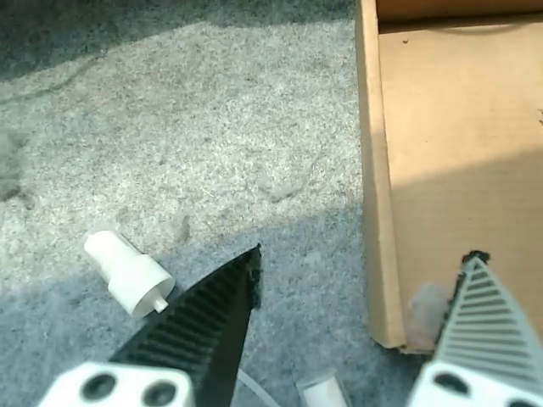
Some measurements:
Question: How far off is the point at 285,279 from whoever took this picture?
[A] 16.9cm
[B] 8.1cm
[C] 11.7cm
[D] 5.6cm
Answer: [A]

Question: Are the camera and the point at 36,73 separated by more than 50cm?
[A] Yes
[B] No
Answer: [B]

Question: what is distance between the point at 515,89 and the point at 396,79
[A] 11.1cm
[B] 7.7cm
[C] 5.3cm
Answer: [C]

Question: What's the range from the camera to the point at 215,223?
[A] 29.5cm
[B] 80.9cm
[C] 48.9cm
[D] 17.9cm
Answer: [D]

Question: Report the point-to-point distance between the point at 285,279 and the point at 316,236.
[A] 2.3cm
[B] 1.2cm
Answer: [A]

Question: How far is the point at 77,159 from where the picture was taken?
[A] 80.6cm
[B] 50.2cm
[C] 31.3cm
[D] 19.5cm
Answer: [D]

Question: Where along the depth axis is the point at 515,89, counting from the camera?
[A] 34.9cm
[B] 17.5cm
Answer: [B]

